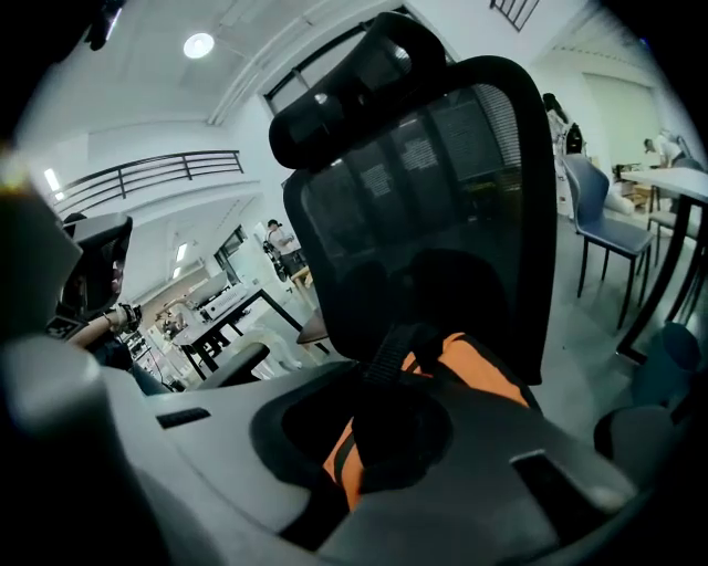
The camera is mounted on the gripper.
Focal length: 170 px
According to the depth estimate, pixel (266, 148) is 2.8 meters from the camera.
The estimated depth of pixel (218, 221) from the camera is 3.8 meters.
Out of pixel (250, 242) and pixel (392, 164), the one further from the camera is pixel (250, 242).
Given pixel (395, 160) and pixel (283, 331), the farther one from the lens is pixel (283, 331).
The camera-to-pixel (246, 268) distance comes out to 5.2 meters.
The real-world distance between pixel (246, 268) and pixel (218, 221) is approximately 1.8 meters.
